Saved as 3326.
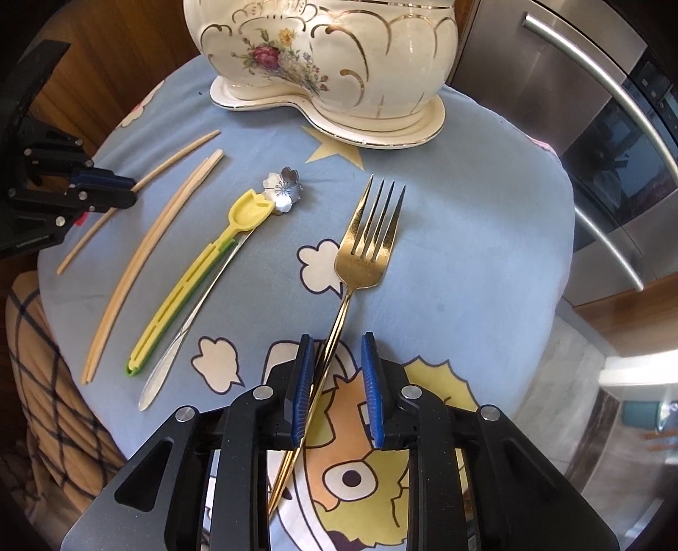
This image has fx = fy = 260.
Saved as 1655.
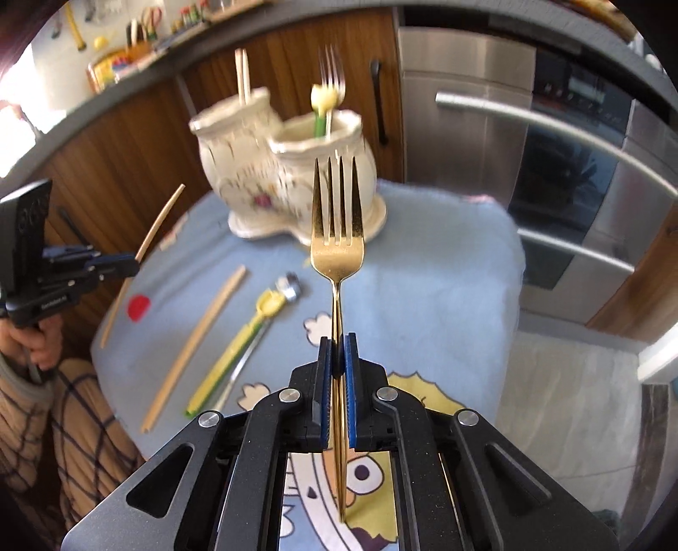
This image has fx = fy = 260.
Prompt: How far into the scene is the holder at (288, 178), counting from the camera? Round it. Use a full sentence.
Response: The scene depth at the holder at (288, 178) is 0.19 m.

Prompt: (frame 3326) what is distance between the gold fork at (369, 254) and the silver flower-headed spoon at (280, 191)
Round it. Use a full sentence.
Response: A string stretched from the gold fork at (369, 254) to the silver flower-headed spoon at (280, 191) would measure 0.06 m.

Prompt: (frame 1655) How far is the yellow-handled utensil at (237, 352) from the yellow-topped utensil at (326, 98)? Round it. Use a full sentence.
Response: Measured in 3D, the distance from the yellow-handled utensil at (237, 352) to the yellow-topped utensil at (326, 98) is 0.24 m.

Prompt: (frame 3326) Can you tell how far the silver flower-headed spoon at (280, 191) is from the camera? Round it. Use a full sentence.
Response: The distance from the camera to the silver flower-headed spoon at (280, 191) comes out to 0.14 m.

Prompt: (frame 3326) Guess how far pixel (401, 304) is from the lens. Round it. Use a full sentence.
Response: Pixel (401, 304) appears at a camera distance of 0.13 m.

